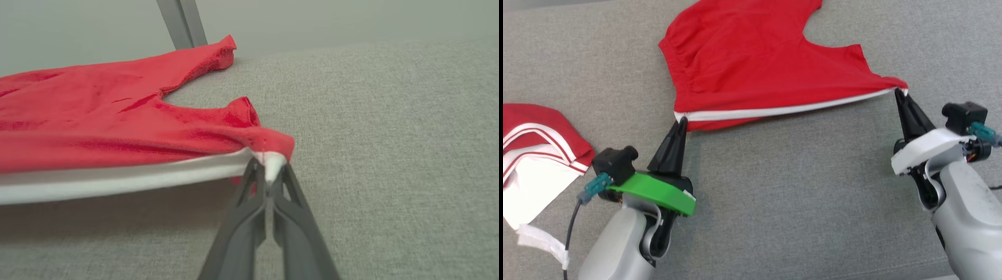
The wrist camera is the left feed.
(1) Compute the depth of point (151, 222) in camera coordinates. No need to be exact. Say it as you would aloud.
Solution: sixteen centimetres
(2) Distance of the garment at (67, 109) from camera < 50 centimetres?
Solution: yes
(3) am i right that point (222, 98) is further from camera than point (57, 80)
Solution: no
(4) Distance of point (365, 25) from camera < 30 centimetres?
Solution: no
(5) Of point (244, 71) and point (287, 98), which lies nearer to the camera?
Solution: point (287, 98)
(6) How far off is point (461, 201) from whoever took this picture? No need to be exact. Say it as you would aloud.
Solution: fourteen centimetres
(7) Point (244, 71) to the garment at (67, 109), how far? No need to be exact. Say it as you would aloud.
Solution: seventeen centimetres
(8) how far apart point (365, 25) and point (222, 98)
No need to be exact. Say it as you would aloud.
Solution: forty-four centimetres
